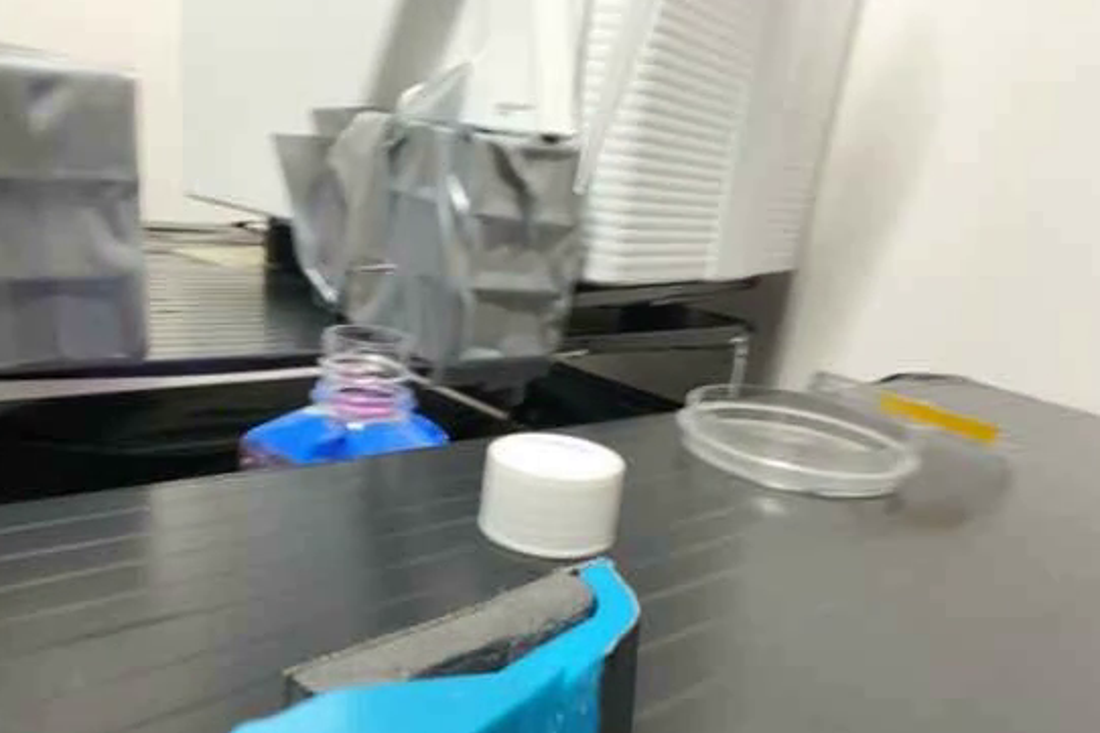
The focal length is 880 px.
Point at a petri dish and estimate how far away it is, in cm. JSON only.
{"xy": [780, 439], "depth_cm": 40.0}
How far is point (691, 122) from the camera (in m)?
0.517
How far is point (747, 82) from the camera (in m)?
0.556
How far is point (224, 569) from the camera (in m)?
0.227
